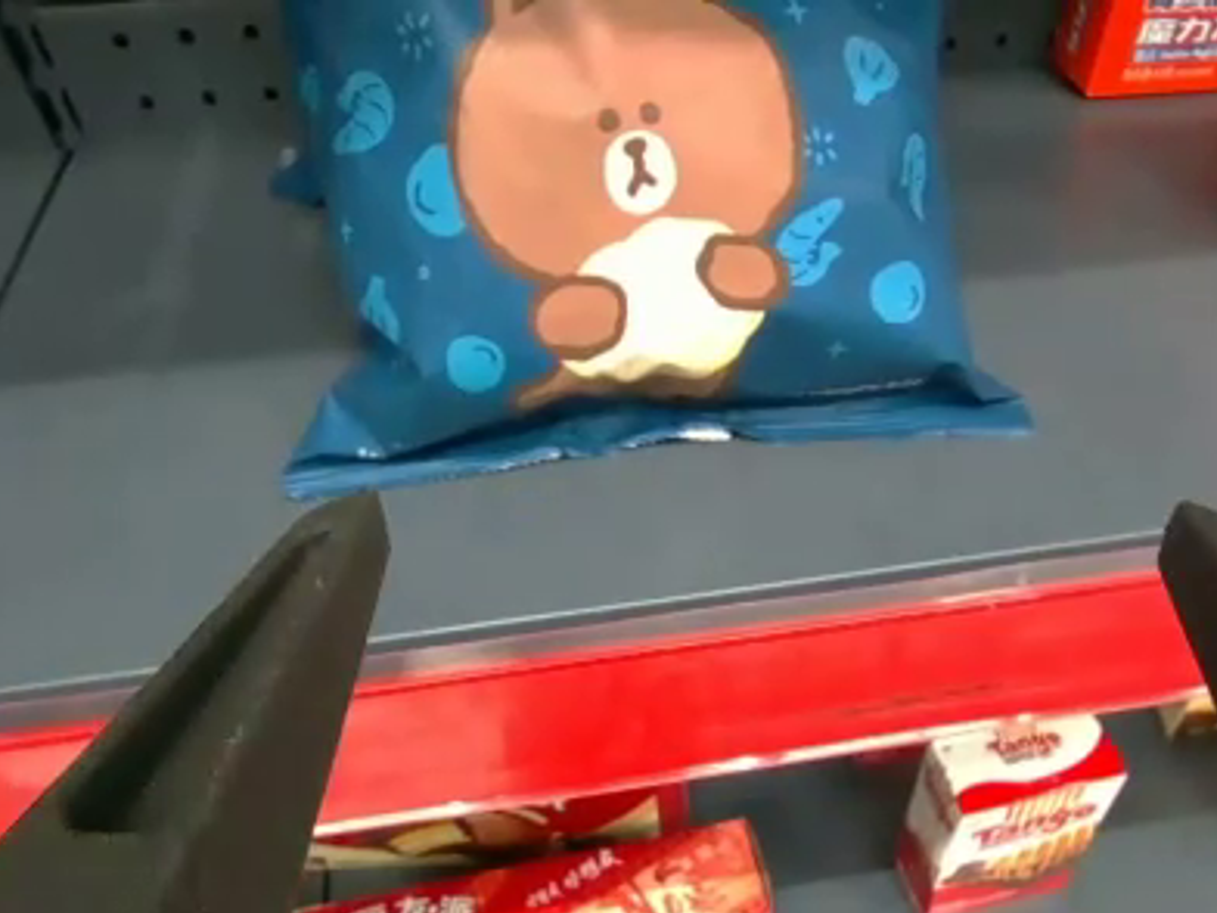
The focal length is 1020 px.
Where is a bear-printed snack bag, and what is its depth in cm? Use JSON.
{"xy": [628, 175], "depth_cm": 24.4}
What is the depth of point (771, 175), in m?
0.252
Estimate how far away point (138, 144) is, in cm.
41.7
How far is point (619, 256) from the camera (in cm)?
25.1
